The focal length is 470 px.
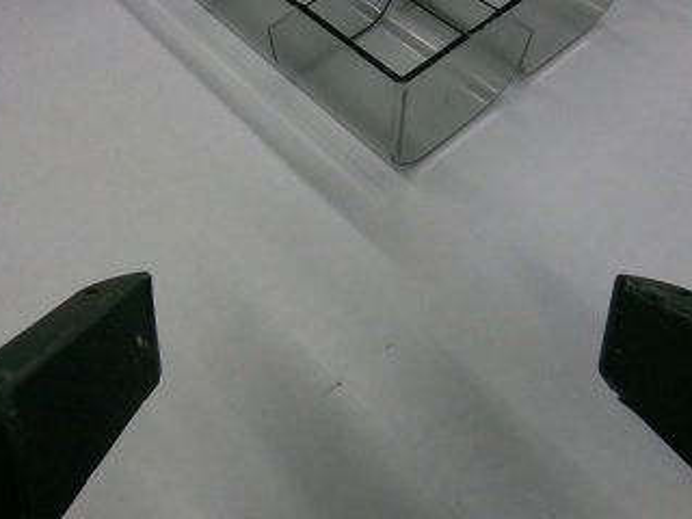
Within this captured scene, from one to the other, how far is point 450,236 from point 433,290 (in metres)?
0.019

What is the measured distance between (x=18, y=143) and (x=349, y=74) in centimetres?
13.0

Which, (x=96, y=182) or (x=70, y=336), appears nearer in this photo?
(x=70, y=336)

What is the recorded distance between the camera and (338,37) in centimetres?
12.4

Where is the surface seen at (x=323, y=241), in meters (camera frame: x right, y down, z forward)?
(-0.007, -0.006, 0.150)

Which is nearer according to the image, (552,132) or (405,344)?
(405,344)

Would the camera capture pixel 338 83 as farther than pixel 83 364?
Yes

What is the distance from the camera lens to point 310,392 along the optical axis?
130mm

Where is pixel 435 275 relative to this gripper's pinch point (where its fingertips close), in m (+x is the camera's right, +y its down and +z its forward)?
(0.020, -0.001, 0.031)

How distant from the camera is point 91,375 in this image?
68 millimetres

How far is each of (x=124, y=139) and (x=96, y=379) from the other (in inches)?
5.04

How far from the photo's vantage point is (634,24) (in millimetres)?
187

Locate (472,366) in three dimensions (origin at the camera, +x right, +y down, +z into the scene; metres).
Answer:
(0.035, 0.030, 0.131)

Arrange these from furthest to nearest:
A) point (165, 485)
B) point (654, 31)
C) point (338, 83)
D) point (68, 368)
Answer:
point (654, 31)
point (338, 83)
point (165, 485)
point (68, 368)

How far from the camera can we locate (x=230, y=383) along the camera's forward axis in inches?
5.17

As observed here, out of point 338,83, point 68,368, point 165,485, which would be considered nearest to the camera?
point 68,368

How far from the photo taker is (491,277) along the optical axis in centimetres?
14.2

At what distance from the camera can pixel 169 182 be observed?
0.162 meters

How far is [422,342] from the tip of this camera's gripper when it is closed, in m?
0.032

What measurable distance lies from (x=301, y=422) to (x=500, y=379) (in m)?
0.056

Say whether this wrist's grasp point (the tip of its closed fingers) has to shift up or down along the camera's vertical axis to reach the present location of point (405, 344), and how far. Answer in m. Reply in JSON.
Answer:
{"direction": "down", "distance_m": 0.018}

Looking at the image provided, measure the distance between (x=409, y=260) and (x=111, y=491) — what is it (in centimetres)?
10.4

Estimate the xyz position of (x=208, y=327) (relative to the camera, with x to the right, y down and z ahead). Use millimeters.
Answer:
(-41, 20, 139)

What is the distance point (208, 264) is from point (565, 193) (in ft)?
0.386

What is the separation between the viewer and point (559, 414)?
4.92 inches

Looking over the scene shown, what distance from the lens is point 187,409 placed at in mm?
129

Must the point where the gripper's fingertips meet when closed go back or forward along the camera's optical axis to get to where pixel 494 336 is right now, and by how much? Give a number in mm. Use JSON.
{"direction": "forward", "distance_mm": 22}
